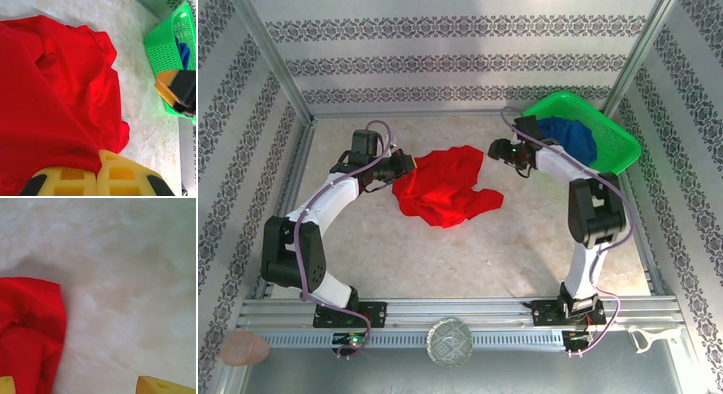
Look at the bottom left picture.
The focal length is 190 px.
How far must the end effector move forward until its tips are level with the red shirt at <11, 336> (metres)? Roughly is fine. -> 0.09 m.
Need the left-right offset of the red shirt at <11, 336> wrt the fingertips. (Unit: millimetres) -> 62 mm to the left.
